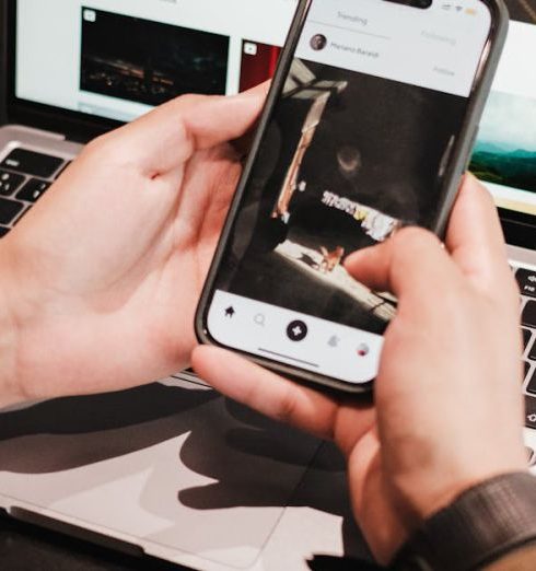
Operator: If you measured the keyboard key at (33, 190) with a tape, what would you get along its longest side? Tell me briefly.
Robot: Estimated 0.6 in.
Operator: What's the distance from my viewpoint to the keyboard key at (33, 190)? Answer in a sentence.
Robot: It's 24.6 in away.
